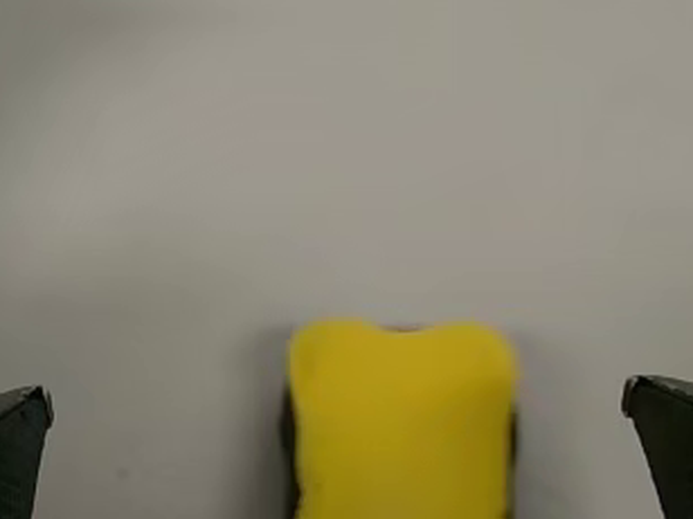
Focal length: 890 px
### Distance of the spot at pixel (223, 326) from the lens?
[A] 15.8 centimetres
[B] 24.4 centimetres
A

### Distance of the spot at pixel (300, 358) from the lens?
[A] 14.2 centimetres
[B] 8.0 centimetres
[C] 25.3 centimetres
A

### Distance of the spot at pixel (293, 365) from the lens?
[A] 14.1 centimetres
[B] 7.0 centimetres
A

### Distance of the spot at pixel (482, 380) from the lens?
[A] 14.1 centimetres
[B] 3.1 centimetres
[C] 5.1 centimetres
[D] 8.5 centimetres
A

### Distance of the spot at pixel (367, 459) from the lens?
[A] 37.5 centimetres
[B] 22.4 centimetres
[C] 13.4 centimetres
C

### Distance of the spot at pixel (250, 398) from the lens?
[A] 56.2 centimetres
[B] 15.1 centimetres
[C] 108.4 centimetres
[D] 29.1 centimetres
B

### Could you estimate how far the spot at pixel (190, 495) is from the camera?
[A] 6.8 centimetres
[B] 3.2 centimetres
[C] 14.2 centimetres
C

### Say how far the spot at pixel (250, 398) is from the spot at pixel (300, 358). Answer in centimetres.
1.5 centimetres

